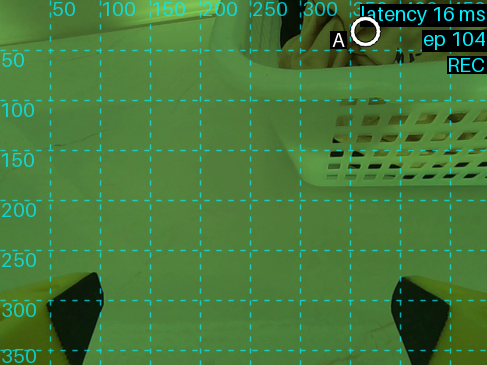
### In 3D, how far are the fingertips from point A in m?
0.166 m.

